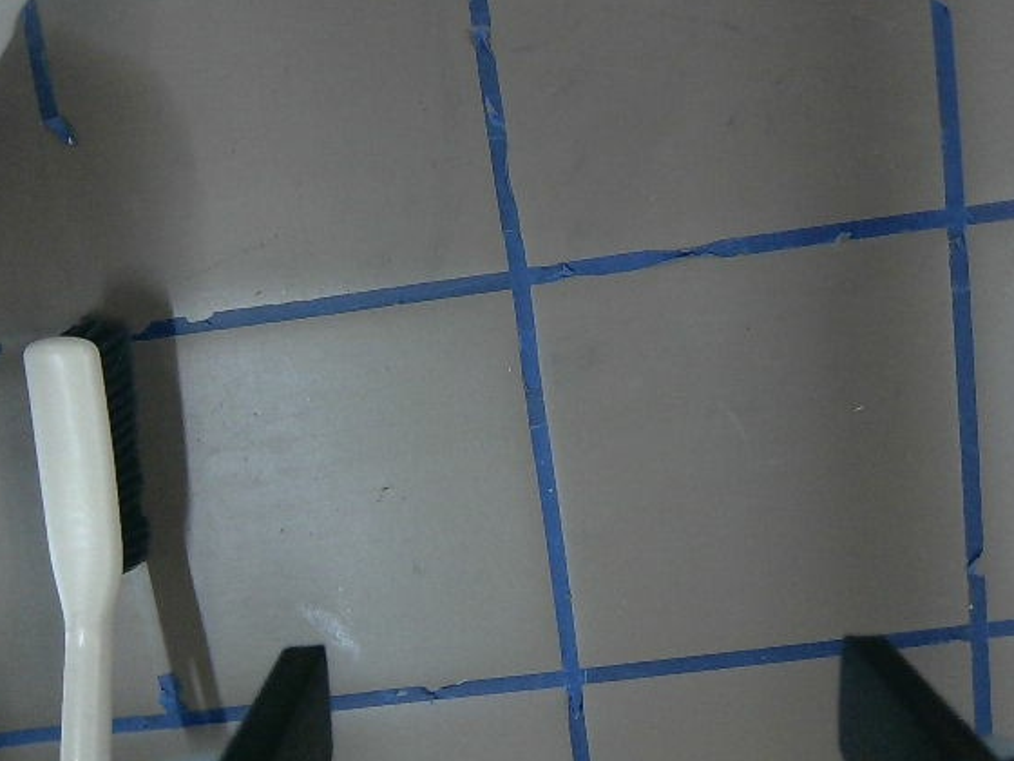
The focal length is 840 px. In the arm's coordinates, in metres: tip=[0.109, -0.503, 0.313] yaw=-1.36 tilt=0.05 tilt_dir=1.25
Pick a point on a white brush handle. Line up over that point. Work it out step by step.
White brush handle: at (64, 366)
Where the gripper would land: (563, 411)
Error right in the picture ≈ -0.254 m
Error up in the picture ≈ 0.034 m
Picture right, in the arm's axes = (cos(yaw), sin(yaw)) = (cos(-1.36), sin(-1.36)) = (0.209, -0.978)
Picture up, in the arm's axes = (-sin(yaw), cos(yaw)) = (0.978, 0.209)
Move = error right · picture right + error up · picture up = -0.254 · (0.209, -0.978) + 0.034 · (0.978, 0.209) = (-0.020, 0.256) m
New position = tip + move = (0.109, -0.503) + (-0.020, 0.256) = (0.089, -0.247) m
Length of the move = √((-0.020)² + 0.256²) = 0.257 m
Lined up before moving (within 0.02 m)? 0.257 ≥ 0.02, so no
